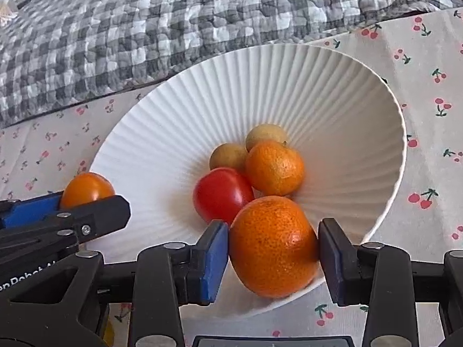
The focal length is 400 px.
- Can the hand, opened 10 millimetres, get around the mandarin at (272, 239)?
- no
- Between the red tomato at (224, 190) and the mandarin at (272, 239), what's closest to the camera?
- the mandarin
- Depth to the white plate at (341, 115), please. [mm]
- about 261 millimetres
